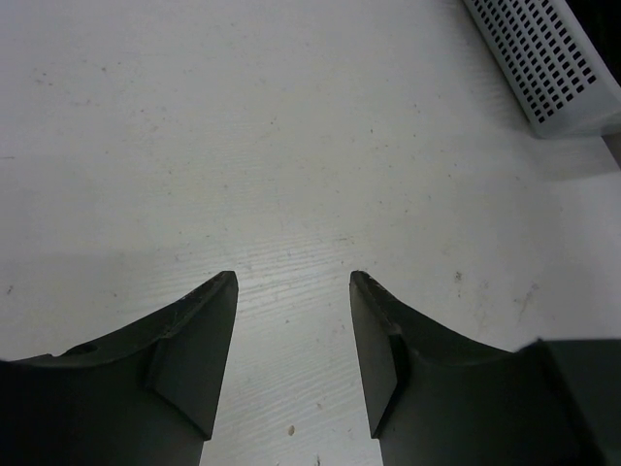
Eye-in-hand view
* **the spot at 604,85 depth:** 37.7 centimetres
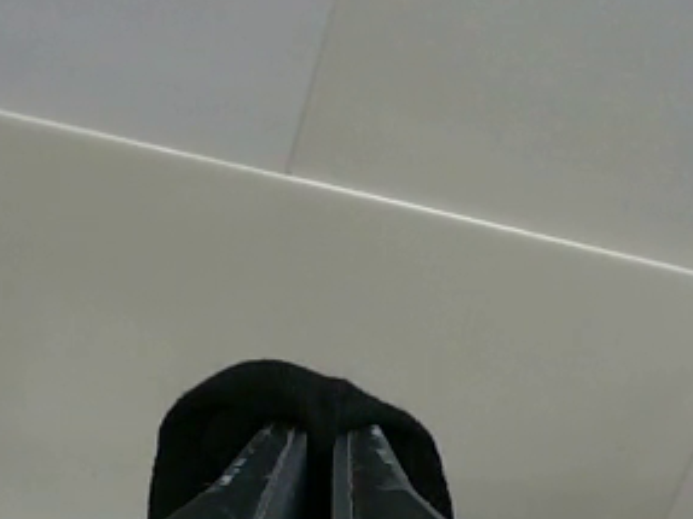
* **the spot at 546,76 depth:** 81.0 centimetres
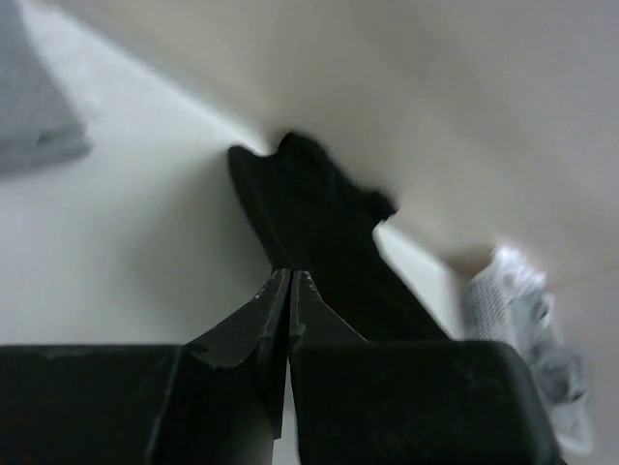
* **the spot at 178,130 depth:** 50.8 centimetres
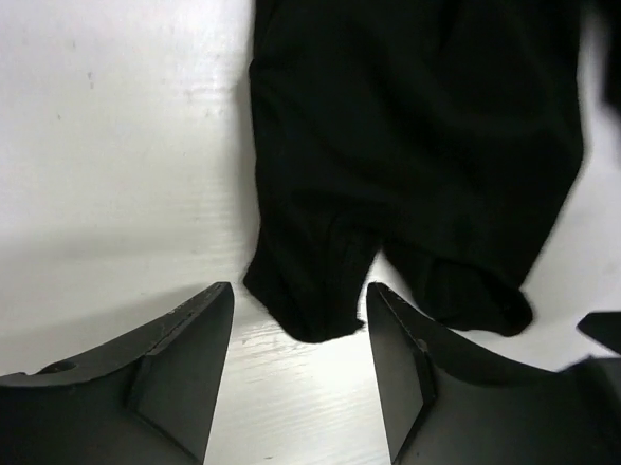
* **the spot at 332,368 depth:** 18.8 centimetres
